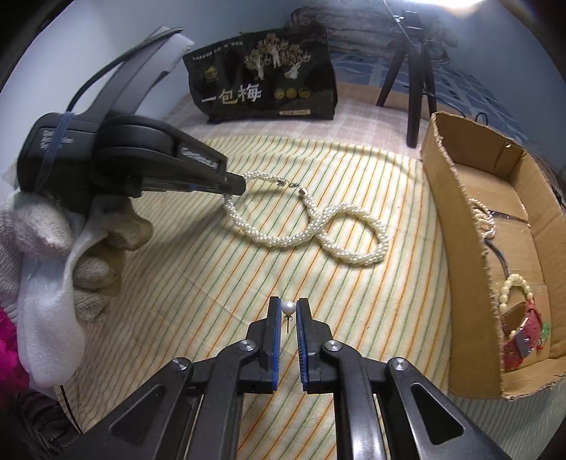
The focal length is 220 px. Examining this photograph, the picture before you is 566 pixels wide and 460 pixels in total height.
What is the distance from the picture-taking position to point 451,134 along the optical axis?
171mm

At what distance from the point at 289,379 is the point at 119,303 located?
188mm

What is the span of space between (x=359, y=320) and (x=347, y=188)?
0.123 metres

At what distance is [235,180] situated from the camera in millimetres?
177

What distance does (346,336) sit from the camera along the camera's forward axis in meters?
0.134

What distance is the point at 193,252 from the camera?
0.191m

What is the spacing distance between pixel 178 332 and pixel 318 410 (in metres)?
0.123

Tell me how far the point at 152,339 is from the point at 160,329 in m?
0.013

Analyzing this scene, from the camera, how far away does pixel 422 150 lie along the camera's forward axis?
7.77 inches

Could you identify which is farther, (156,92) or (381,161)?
(156,92)

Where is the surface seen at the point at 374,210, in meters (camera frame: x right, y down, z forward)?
(0.080, -0.031, 0.182)

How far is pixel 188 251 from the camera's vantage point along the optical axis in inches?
7.59

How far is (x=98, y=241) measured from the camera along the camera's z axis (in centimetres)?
8.7

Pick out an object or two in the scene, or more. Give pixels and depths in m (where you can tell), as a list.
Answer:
- box [460,226]: 0.117 m
- pearl earring [288,307]

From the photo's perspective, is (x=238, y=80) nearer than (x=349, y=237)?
No

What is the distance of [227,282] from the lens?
0.170 metres

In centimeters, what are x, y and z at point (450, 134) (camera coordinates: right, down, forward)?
(19.0, -12.8, 17.1)

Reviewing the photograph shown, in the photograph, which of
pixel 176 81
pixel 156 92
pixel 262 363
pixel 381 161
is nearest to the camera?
pixel 262 363
